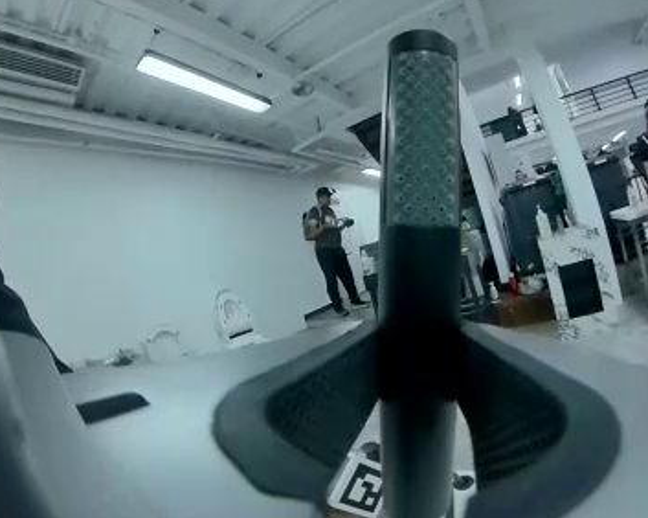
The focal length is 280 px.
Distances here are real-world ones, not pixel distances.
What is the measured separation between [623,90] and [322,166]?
7.84 m

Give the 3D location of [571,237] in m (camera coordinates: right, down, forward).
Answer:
(1.657, -0.058, 1.400)

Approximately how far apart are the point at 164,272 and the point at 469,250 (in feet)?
9.34

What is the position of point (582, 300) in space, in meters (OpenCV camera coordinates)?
(1.738, 0.407, 1.416)

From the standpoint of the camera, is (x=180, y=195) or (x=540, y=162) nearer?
(x=180, y=195)

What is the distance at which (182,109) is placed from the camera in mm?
2651

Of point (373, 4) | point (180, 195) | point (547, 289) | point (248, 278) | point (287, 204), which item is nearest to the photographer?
point (373, 4)

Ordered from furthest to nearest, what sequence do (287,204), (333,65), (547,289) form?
(287,204), (333,65), (547,289)

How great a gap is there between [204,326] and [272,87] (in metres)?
2.51

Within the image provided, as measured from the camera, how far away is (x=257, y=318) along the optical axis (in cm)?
354.1

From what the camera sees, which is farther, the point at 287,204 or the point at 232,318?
the point at 287,204

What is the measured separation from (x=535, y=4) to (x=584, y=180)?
170.4 cm

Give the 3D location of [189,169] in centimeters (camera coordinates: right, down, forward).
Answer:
(-157.1, -93.1, 311.5)

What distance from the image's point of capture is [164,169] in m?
2.89

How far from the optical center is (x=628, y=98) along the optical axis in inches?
130.40

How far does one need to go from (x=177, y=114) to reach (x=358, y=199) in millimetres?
3177

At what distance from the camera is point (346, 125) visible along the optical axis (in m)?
3.11

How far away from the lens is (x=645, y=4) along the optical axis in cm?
65.9

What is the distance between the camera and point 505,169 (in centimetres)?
297.3

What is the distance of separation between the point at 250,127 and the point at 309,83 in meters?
1.47

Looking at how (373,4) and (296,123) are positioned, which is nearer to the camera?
(373,4)

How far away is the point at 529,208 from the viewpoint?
2.03 metres

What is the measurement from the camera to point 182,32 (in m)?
1.47
